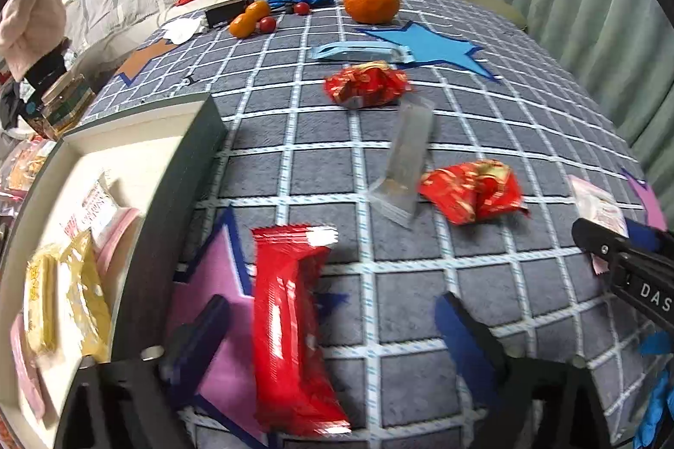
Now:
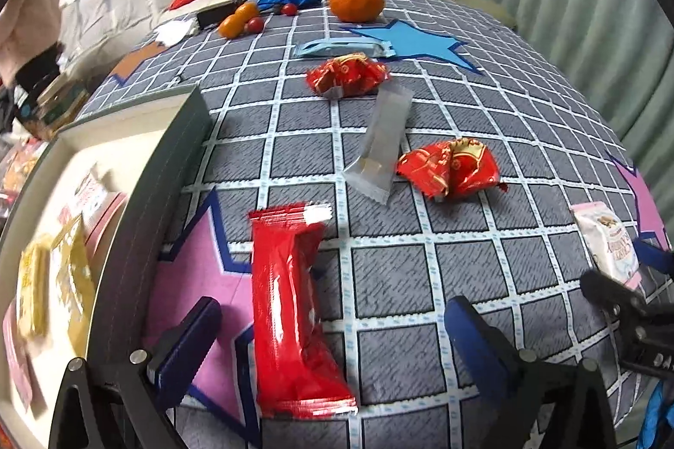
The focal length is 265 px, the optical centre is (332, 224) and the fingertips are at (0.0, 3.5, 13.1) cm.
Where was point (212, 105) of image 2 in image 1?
[224, 111]
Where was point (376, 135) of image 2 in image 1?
[400, 153]
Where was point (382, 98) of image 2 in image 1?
[404, 111]
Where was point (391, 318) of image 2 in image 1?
[412, 343]
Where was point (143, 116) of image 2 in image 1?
[153, 122]
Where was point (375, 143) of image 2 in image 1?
[399, 162]
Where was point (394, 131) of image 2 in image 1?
[418, 148]
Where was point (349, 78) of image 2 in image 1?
[369, 88]
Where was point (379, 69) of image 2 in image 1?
[400, 79]
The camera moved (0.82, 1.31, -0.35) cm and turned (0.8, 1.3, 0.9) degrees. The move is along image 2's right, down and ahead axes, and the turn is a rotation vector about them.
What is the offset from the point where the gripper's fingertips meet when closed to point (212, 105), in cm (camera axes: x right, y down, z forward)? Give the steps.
Same point in image 1: (224, 111)
Lens distortion: too large to triangulate
Depth: about 18.4 cm
Right of the camera: about -9.8 cm
Down from the camera: about -9.8 cm
Offset = (right, down, depth) - fingertips = (-9.8, -9.8, 18.4) - (0.0, 3.5, 13.1) = (-9.8, -13.3, 5.3) cm
Between the fingers? no
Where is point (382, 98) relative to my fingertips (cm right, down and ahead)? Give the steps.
Same point in image 1: (404, 111)
Lens distortion: too large to triangulate
Depth: about 16.0 cm
Right of the camera: about 3.3 cm
Down from the camera: about -8.4 cm
Offset = (right, down, depth) - fingertips = (3.3, -8.4, 16.0) - (0.0, 3.5, 13.1) = (3.3, -11.9, 2.9) cm
Between the fingers? no
